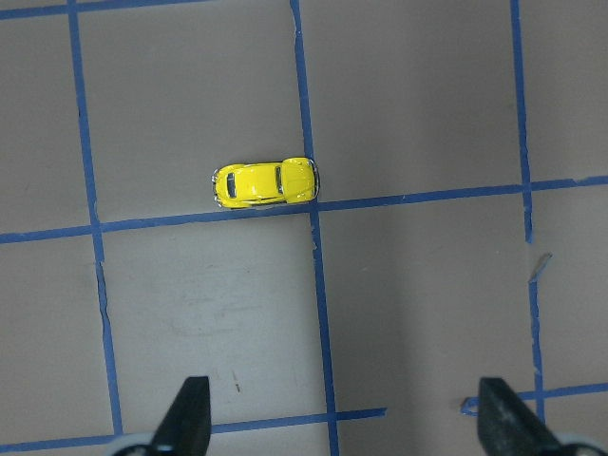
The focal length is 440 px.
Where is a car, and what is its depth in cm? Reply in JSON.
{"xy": [288, 180], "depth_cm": 46.0}
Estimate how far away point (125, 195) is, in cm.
48.6
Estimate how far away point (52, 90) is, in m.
0.48
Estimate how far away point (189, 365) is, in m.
0.50
